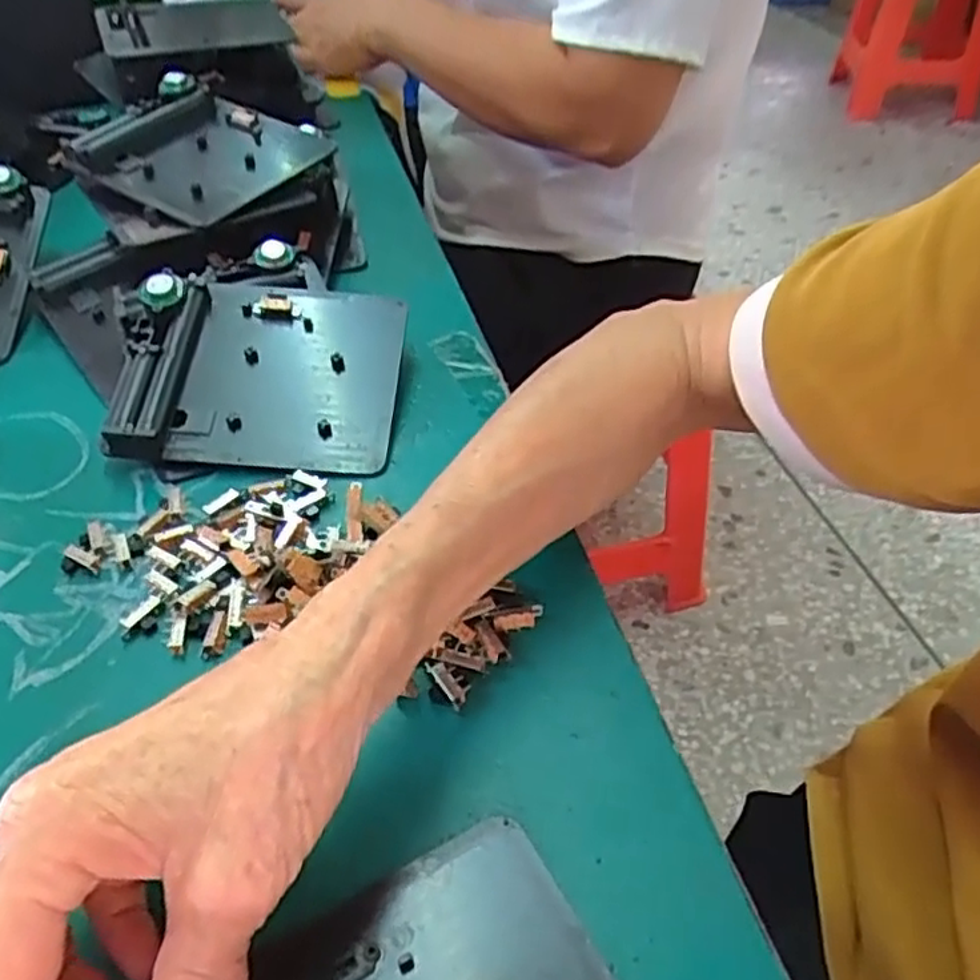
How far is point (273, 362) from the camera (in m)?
0.392
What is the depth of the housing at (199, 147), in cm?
49.2
